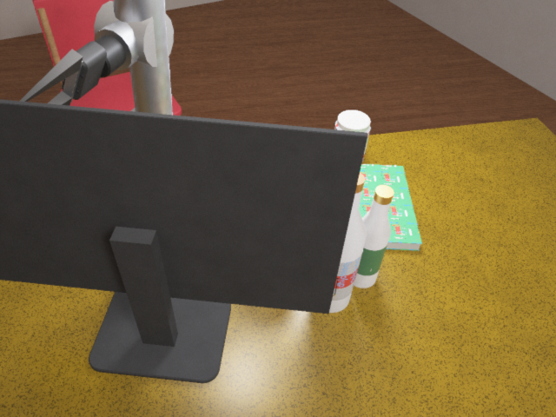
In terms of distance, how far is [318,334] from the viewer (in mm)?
850

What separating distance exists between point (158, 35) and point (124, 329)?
51.5cm

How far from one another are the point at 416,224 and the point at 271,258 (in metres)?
0.474

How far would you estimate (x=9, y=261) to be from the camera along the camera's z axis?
0.722m

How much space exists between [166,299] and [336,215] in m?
0.308

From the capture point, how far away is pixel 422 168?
3.891 ft

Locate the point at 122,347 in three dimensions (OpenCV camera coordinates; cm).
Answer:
(-26.3, 23.5, 80.5)

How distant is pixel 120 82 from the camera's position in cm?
220.0

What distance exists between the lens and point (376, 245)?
83.1cm

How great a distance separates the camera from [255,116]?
2.844 m

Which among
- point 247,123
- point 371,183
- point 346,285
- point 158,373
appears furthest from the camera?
point 371,183

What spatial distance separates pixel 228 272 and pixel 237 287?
3.7 centimetres

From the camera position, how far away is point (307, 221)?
598 mm

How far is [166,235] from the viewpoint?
0.643 m

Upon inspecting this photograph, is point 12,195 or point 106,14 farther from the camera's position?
point 106,14

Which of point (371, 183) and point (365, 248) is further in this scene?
point (371, 183)

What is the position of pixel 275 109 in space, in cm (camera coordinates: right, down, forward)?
(-1.3, -61.0, 291.1)
